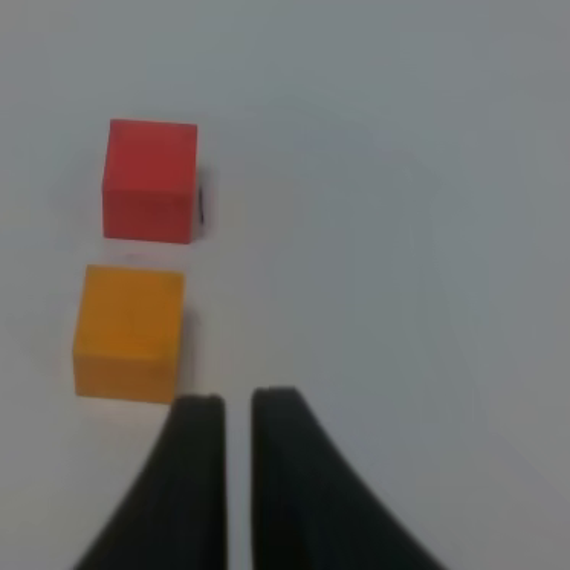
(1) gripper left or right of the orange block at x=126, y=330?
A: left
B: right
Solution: B: right
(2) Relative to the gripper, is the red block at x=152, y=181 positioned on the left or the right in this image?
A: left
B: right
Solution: A: left
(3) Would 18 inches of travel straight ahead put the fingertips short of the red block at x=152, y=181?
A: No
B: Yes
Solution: A: No
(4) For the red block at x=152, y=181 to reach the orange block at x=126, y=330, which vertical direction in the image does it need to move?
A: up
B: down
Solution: B: down
